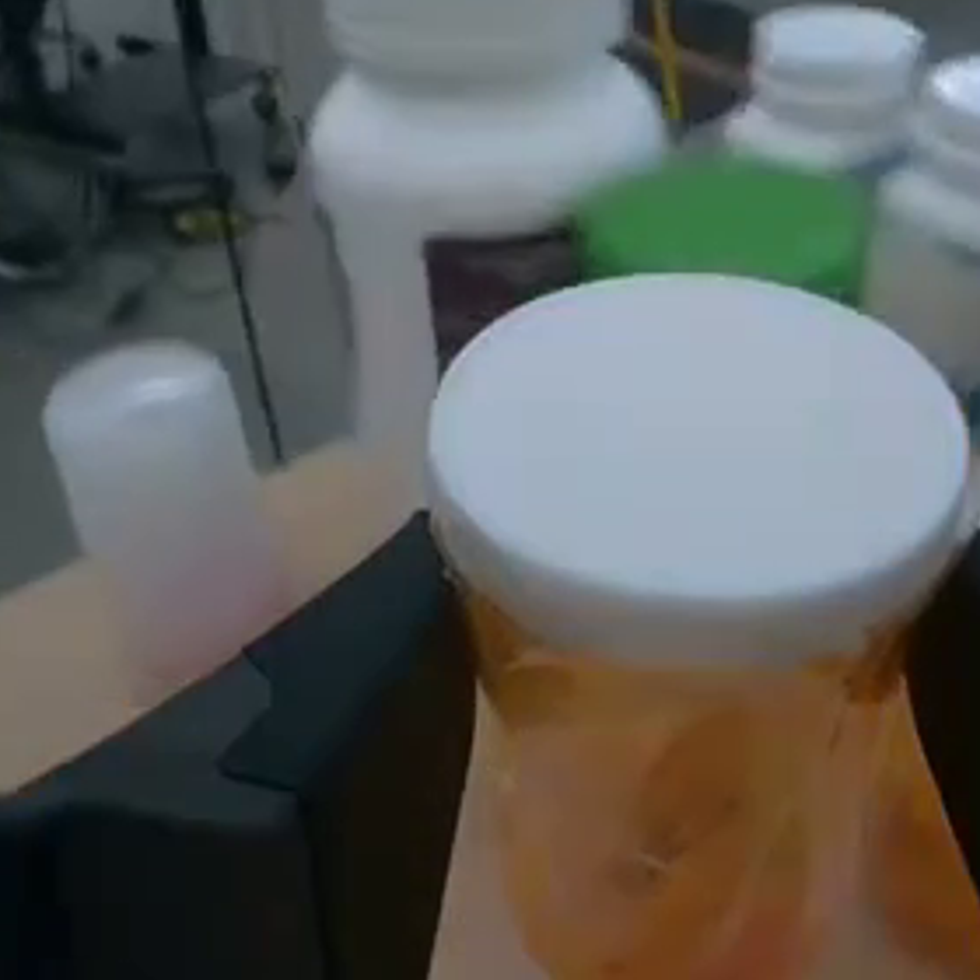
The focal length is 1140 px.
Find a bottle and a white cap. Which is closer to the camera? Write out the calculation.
Bottle: pixel (488, 117), depth ~ 18.8 cm
White cap: pixel (698, 432), depth ~ 9.3 cm
Compare the depths: 9.3 < 18.8
Closer to the camera: white cap
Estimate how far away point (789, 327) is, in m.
0.10
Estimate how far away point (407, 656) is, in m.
0.08
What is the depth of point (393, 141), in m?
0.19
